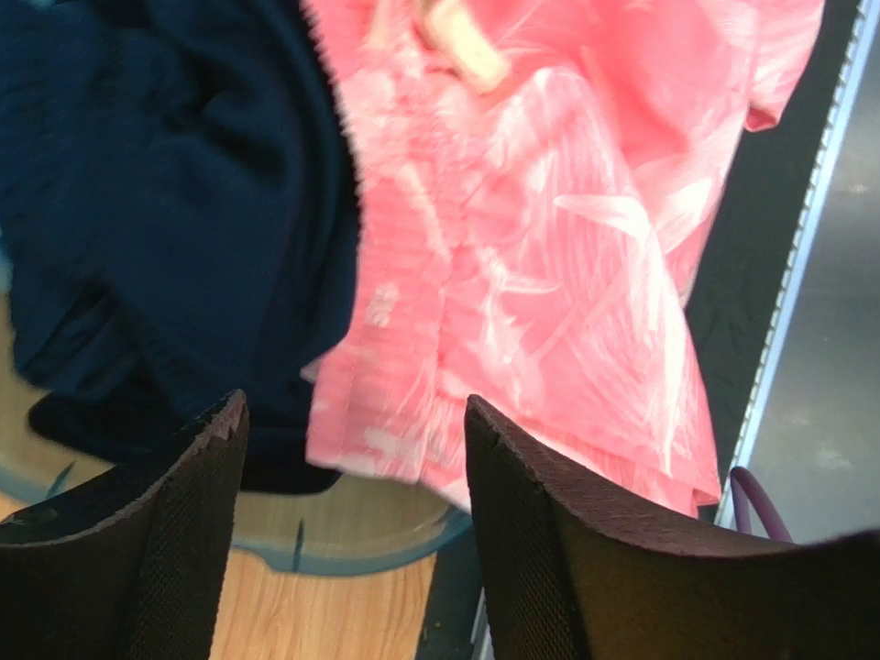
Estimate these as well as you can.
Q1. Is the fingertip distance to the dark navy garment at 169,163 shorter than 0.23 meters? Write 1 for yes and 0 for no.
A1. 1

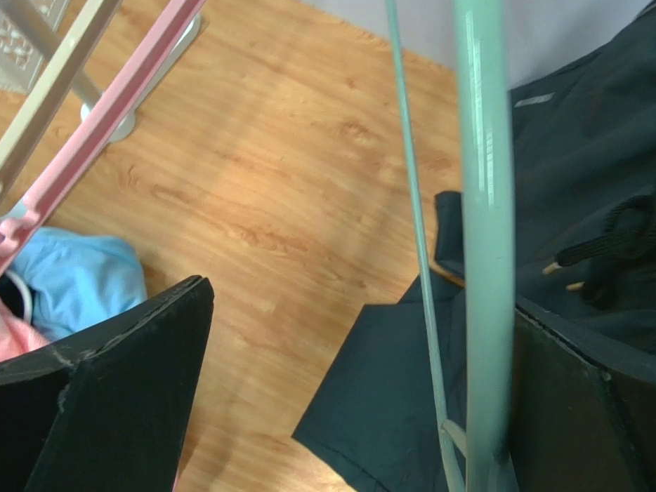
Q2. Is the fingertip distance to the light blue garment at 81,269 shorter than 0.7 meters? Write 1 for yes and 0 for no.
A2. 1

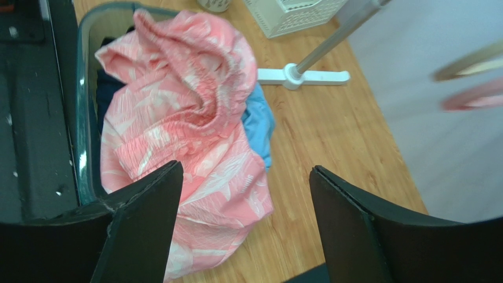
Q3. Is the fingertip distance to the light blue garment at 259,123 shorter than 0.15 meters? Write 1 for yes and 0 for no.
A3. 0

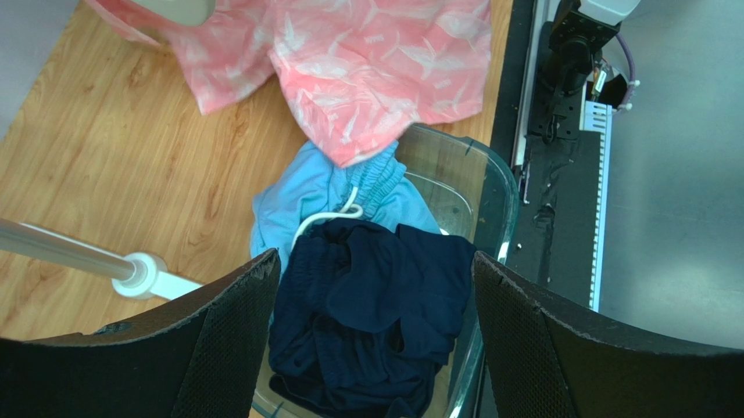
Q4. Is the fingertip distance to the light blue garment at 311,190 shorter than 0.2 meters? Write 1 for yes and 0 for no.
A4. 0

